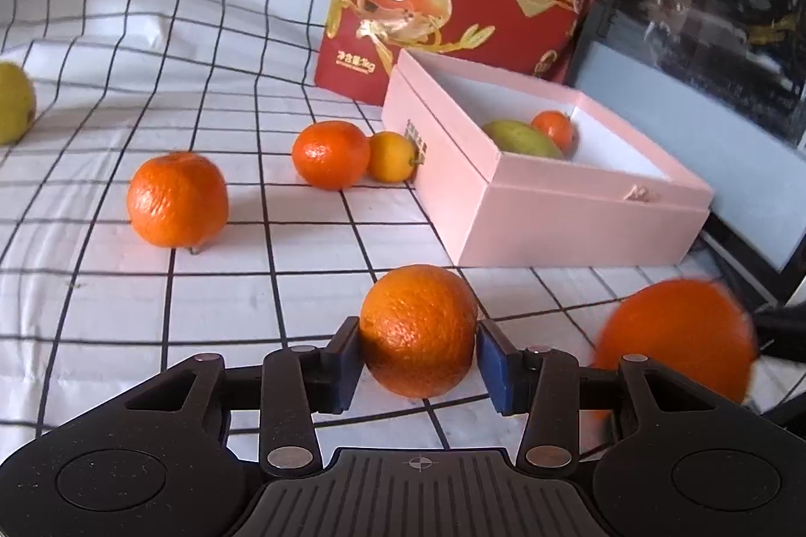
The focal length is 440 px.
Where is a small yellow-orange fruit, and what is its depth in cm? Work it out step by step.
Position in the image: (393, 156)
Edge pixels: (391, 183), (395, 132)
Apparent size = √((395 − 391)² + (183 − 132)²) = 51 px
True size ≈ 3.3 cm
Distance = focal length × true size / apparent size = 440 × 3.3 / 51 = 28.5 cm
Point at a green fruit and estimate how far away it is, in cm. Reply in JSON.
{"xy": [520, 138], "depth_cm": 26.0}
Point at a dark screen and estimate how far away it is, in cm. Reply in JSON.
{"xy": [740, 31], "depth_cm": 30.3}
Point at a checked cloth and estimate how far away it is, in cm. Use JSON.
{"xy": [95, 307], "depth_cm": 13.9}
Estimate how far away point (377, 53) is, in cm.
37.9
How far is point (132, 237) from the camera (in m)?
0.177
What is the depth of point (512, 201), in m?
0.208
